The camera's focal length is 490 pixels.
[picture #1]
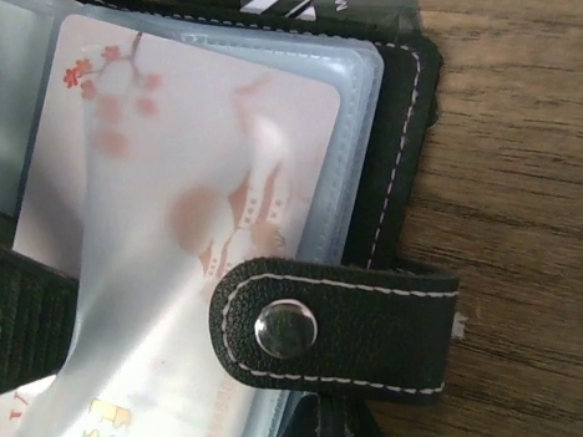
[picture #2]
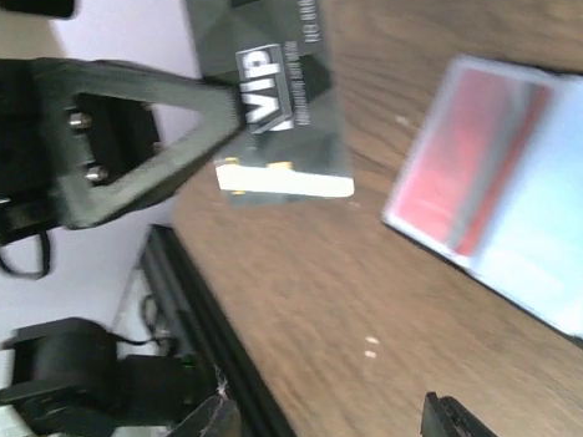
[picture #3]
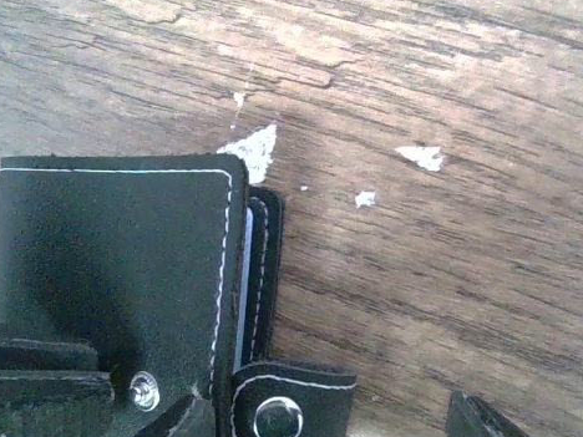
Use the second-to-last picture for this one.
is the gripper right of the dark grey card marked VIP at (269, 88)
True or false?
true
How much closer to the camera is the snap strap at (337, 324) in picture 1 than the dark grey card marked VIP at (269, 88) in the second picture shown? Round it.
10 cm
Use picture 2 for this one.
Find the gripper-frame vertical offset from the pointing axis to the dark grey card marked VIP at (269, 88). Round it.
5 cm up
